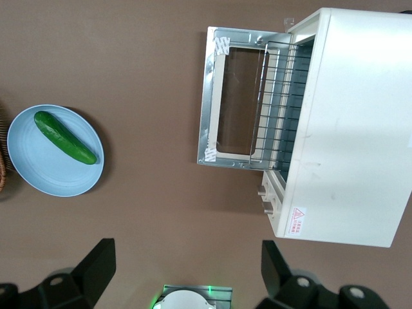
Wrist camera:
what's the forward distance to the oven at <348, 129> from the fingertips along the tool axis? 21.7 cm from the fingertips.
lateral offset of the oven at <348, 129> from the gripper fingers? Looks like 21.3 cm right.
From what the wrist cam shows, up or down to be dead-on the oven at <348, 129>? Up, toward the oven at <348, 129>.
